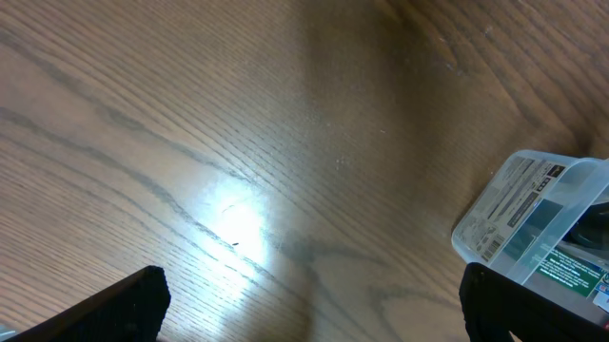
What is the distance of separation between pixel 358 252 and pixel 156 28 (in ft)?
0.86

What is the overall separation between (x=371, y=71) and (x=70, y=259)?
1.080 feet

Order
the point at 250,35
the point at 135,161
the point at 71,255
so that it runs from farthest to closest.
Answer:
the point at 71,255 > the point at 135,161 > the point at 250,35

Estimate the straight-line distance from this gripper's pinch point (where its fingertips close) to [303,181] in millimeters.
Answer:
187

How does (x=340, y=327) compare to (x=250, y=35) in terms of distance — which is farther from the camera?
(x=340, y=327)

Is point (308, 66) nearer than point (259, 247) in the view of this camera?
Yes

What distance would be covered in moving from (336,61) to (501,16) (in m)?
0.14

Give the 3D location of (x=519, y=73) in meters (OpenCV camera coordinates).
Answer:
(0.182, -0.084, 0.262)

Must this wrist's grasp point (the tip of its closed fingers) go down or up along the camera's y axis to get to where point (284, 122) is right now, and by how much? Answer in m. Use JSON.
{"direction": "up", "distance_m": 0.077}

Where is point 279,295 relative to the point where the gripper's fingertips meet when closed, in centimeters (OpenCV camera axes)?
(-2.6, 9.0, 21.3)

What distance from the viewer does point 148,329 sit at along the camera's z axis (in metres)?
0.09

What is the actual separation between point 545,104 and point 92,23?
0.39 meters

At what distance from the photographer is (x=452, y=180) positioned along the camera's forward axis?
28.4 cm

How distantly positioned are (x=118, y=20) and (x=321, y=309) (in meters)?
0.32

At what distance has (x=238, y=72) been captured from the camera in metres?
0.26

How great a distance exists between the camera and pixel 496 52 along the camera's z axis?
0.26m

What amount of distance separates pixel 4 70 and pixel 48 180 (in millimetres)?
94

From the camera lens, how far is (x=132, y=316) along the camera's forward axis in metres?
0.08

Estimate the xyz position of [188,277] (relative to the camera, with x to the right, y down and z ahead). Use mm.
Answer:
(-115, 104, 301)

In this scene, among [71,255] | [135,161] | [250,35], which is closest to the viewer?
[250,35]

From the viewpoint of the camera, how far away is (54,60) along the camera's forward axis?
0.25 meters

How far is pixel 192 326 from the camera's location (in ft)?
1.03

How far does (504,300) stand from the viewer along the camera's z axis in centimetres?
7.4

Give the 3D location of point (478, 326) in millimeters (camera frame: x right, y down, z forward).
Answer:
(48, 43, 86)

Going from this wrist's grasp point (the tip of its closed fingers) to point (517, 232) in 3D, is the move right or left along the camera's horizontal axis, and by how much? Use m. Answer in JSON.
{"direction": "right", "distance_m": 0.154}

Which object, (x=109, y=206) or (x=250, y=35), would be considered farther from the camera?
(x=109, y=206)

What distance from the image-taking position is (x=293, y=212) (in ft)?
0.94
